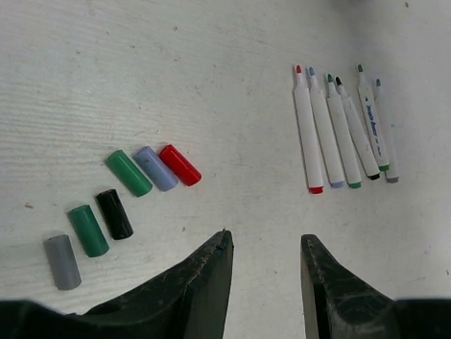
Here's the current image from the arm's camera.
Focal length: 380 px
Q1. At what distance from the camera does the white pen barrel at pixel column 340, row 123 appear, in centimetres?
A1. 35.3 centimetres

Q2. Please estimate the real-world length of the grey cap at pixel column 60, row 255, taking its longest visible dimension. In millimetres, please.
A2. 32 millimetres

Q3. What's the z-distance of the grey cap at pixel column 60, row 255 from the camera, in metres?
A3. 0.214 metres

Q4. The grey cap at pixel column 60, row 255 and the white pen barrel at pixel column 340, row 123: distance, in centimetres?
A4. 25.2 centimetres

